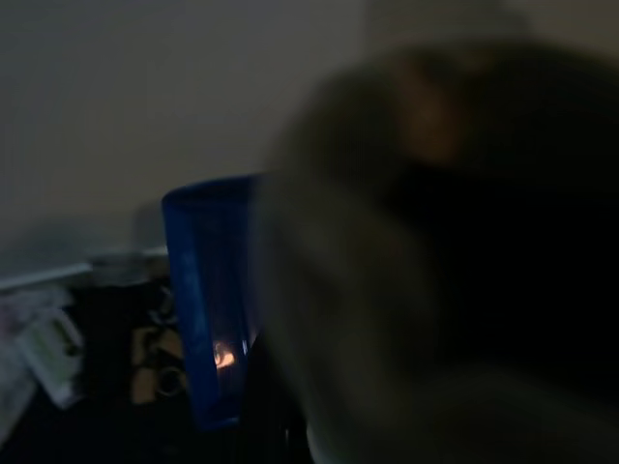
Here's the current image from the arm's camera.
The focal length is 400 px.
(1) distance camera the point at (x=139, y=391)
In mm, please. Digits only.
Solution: 616
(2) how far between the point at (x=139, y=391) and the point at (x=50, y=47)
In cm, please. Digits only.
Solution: 49.7
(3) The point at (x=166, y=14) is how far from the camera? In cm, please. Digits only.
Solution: 33.6
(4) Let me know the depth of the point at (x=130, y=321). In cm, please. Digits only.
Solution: 66.2
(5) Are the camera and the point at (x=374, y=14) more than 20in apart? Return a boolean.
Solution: False
